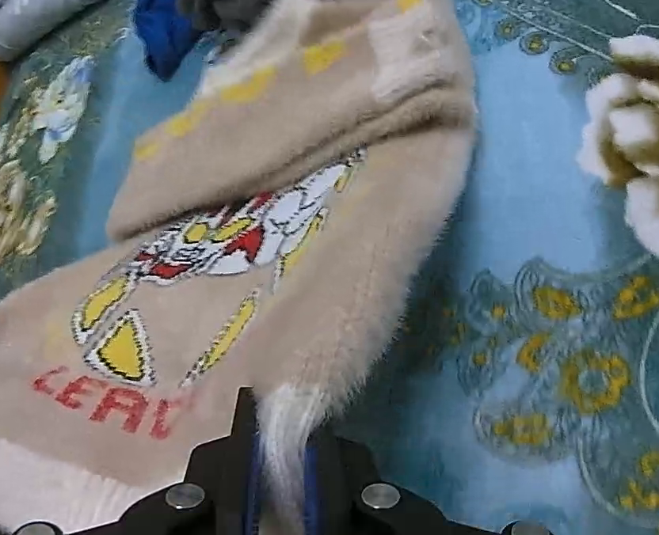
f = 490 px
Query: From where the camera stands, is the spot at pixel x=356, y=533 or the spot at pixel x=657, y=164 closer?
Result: The spot at pixel x=356, y=533 sits closer.
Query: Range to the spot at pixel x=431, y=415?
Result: Somewhere near 28.2 cm.
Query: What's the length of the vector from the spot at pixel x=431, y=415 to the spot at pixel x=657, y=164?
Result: My estimate is 20.2 cm.
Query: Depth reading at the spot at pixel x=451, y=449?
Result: About 27.0 cm.
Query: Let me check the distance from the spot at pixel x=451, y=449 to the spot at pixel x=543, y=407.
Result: ~6.1 cm
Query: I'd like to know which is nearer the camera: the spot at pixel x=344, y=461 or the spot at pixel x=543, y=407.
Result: Closer: the spot at pixel x=344, y=461
